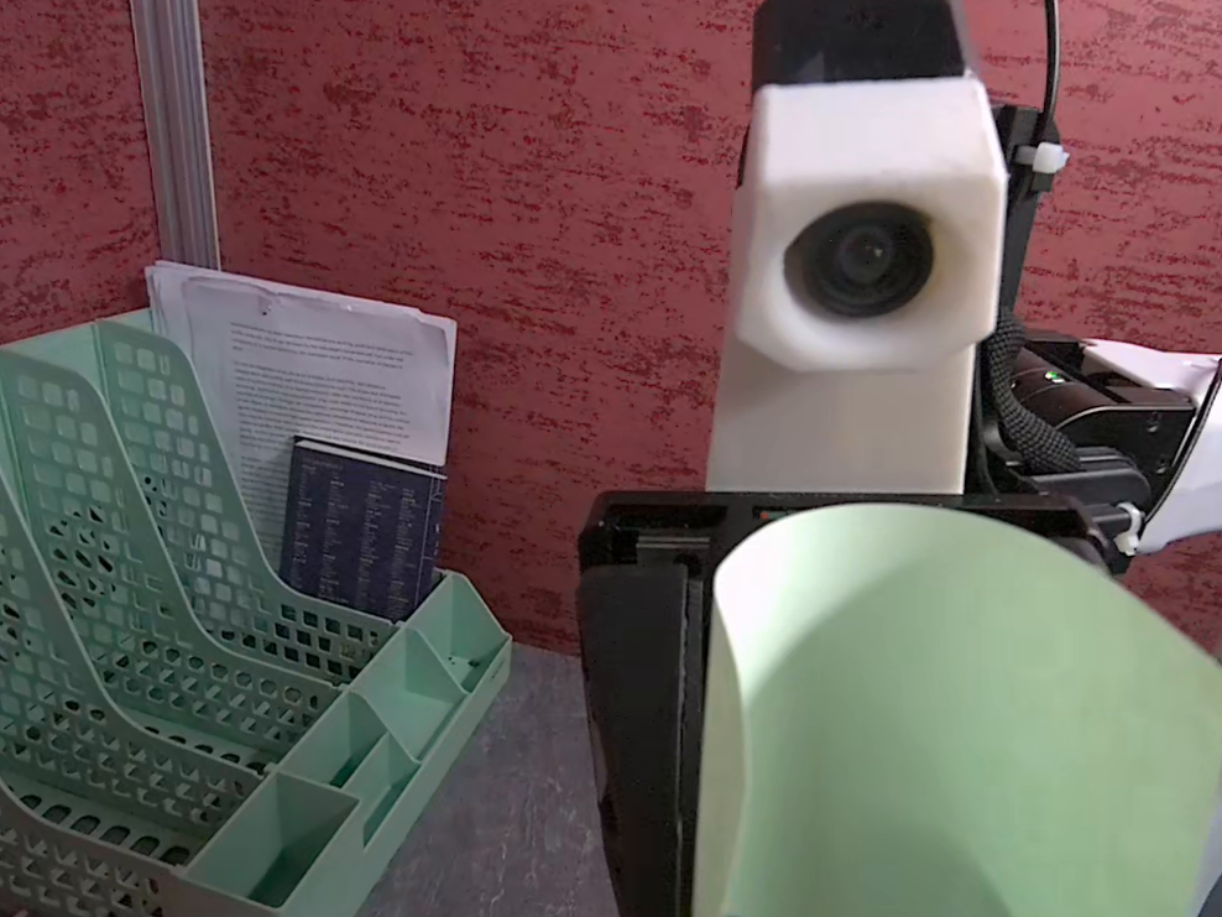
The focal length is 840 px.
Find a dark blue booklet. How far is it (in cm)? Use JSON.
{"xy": [369, 501], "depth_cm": 70.4}
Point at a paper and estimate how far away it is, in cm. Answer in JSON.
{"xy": [327, 366], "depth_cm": 69.4}
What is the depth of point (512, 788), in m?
0.673
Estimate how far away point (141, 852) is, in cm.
57.1
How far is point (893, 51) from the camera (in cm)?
10.7
